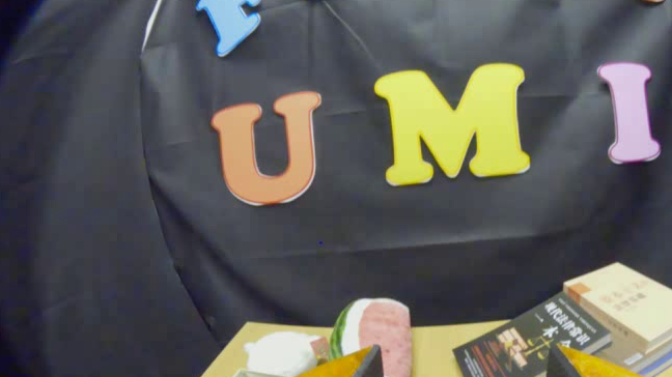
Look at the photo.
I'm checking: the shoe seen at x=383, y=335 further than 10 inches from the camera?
yes
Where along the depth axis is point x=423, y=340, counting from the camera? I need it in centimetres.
67.6 centimetres.
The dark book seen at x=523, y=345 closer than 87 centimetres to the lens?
yes
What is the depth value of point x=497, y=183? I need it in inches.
28.4 inches or so.
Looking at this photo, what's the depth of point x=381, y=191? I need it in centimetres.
About 81.2 centimetres from the camera.
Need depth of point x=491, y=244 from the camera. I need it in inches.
29.2 inches from the camera.
